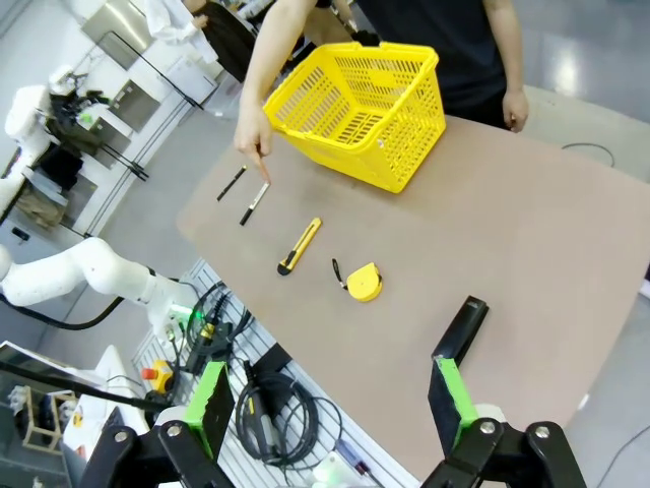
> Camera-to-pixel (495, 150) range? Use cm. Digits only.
63.4
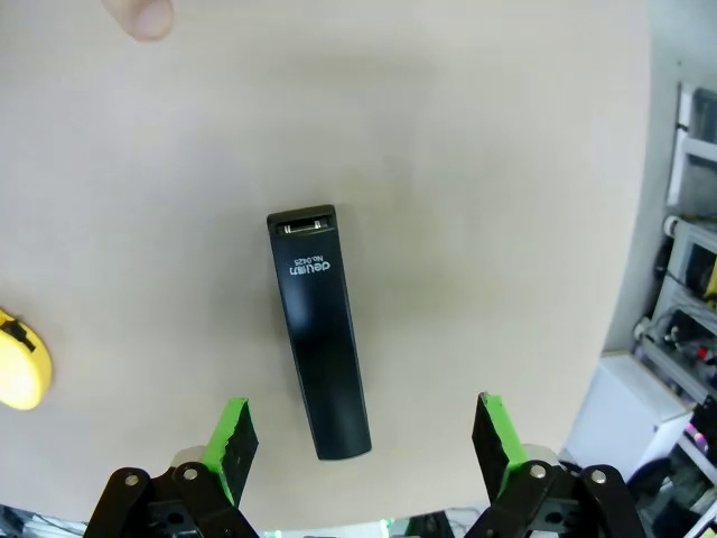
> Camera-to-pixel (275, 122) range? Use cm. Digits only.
17.2
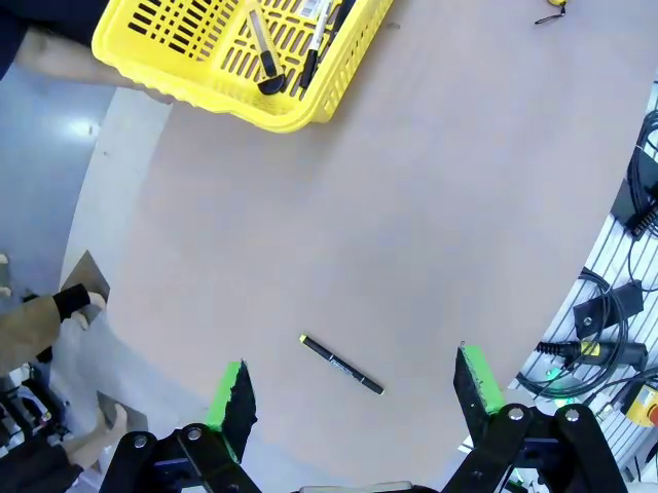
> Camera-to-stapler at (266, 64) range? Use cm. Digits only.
42.0
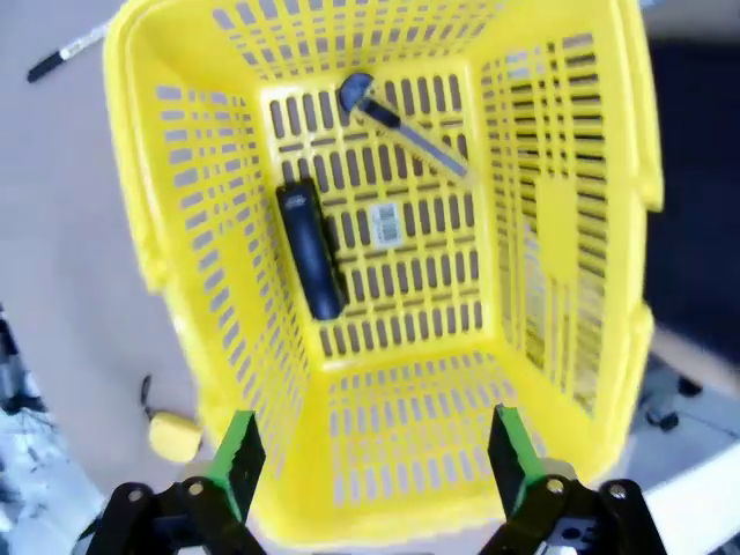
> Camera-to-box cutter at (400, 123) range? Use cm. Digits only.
32.7
